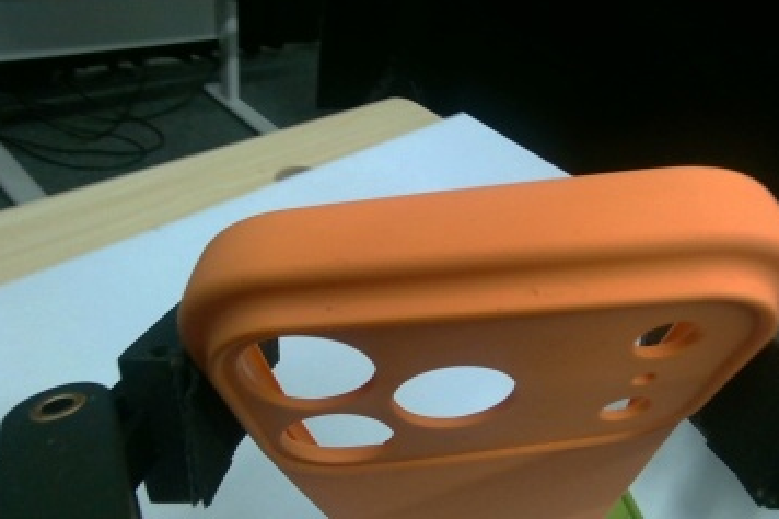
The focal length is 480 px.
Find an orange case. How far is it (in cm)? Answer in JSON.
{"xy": [502, 323], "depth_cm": 5.6}
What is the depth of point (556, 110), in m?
0.998
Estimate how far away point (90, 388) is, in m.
0.067
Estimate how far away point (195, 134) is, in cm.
158.9
